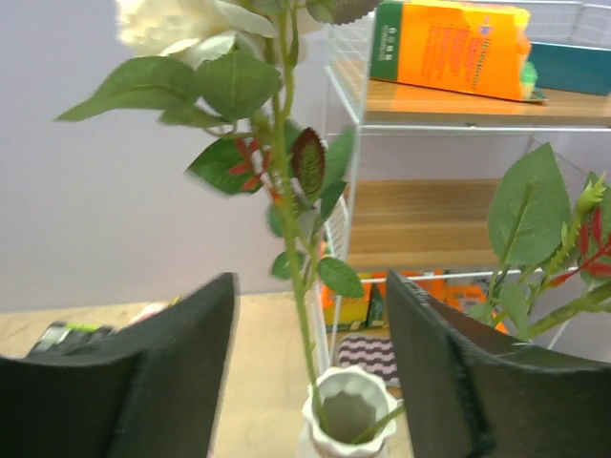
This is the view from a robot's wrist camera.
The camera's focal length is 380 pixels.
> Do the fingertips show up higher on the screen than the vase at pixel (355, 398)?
Yes
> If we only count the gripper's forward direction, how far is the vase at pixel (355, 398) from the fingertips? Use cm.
1.4 centimeters
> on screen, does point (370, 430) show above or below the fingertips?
Below
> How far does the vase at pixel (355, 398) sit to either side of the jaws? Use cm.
Right: 3.7 centimeters
